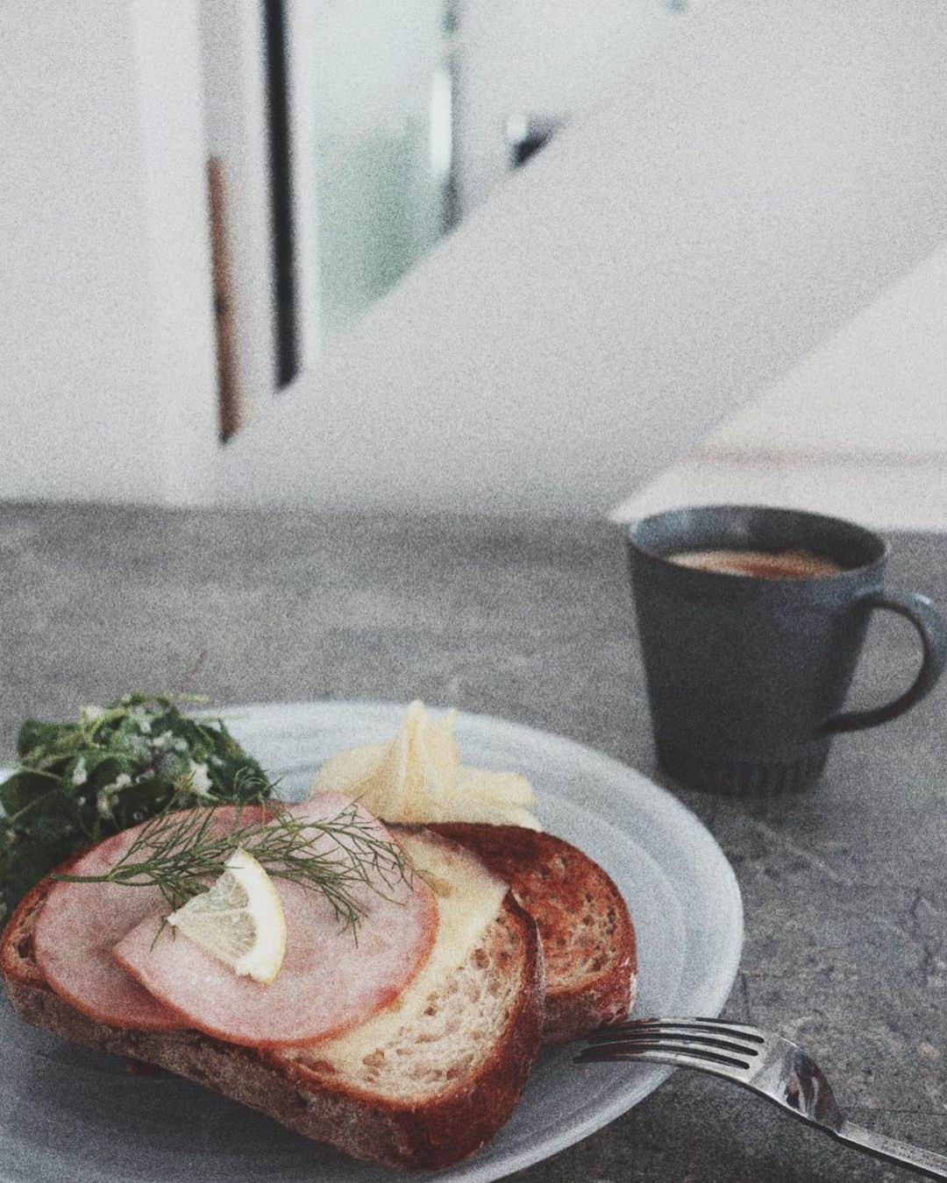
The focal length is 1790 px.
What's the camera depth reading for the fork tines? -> 20.1 inches
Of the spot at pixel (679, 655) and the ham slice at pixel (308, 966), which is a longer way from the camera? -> the spot at pixel (679, 655)
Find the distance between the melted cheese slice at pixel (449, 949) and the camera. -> 21.2 inches
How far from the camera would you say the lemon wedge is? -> 20.0 inches
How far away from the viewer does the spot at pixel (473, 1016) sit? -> 20.5 inches
